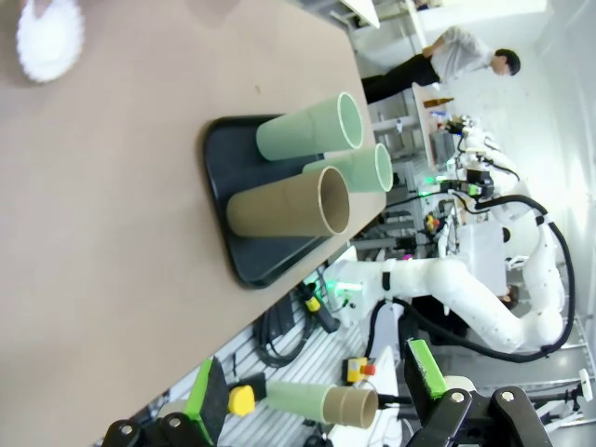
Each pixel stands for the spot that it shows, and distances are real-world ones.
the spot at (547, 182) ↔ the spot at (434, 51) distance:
296.7 centimetres
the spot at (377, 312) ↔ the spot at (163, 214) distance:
81.6 centimetres
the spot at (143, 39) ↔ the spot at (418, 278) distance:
86.3 centimetres
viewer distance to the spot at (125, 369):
31.6 centimetres
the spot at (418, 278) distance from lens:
91.1 centimetres
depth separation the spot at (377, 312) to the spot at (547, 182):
266.3 centimetres
